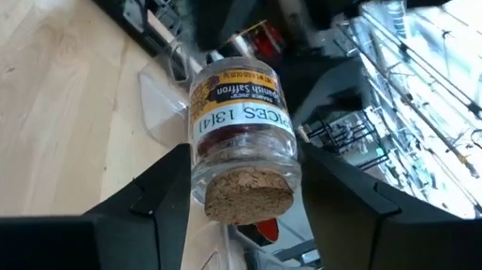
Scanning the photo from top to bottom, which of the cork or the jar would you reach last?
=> the cork
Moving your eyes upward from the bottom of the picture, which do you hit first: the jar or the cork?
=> the cork
